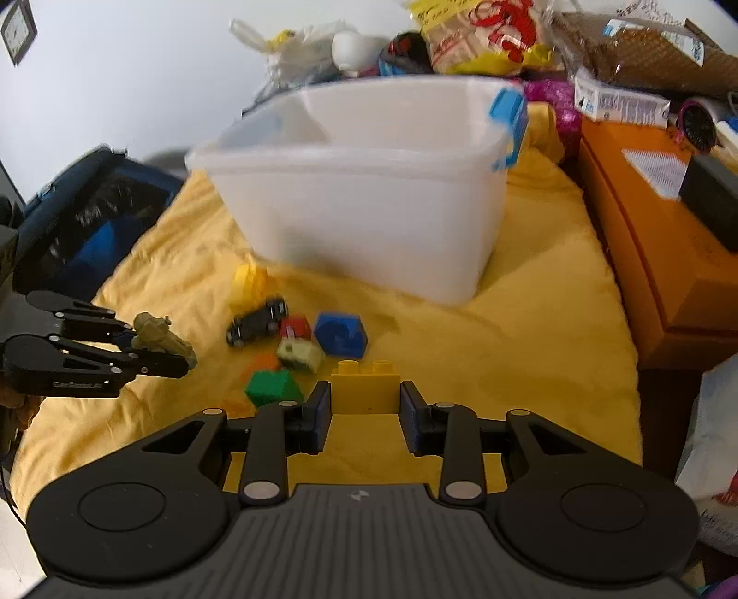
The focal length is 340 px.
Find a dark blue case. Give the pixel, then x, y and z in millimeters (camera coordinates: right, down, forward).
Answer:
(92, 216), at (-617, -211, 567)

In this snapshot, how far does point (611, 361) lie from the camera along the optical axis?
0.651ft

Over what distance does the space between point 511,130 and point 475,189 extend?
45 millimetres

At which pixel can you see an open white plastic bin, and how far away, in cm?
(369, 202), 22.1 cm

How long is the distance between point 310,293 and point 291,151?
0.136m

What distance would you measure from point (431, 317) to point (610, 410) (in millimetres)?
153

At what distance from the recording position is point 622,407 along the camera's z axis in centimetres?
17.7

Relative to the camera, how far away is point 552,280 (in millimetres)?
256

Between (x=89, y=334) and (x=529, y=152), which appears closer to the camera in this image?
(x=89, y=334)

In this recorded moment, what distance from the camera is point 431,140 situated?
0.328m

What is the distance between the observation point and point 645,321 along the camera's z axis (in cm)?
19.8

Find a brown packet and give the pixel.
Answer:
[646, 50]

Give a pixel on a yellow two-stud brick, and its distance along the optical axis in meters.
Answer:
(365, 384), 0.137 meters

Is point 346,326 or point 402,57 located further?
point 402,57

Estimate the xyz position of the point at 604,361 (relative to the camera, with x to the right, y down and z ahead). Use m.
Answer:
(0.169, 0.036, 0.201)

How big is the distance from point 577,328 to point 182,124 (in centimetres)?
111.5

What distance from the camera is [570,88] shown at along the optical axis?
36.2cm

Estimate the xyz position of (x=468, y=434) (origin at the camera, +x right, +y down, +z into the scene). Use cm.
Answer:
(2.5, 3.1, 7.9)

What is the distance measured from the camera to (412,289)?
277mm

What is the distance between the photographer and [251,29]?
0.411m

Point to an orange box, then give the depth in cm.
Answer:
(654, 240), 18.7 cm

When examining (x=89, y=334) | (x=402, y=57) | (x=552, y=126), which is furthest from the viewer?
(x=402, y=57)
